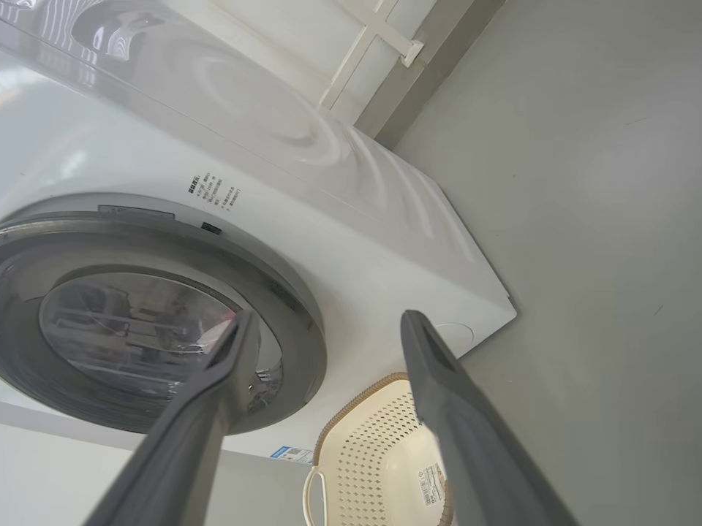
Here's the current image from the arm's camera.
distance camera to pixel (x=298, y=231):
39 cm
additional distance pixel (x=505, y=36) beyond pixel (x=632, y=461):
54 cm
pixel (x=316, y=38) range from camera:
114 cm
range to pixel (x=357, y=43):
111 cm
pixel (x=425, y=50) ↔ pixel (x=505, y=36) distance:
26 cm
farther from viewpoint pixel (x=591, y=362) vs pixel (x=425, y=50):
pixel (x=425, y=50)
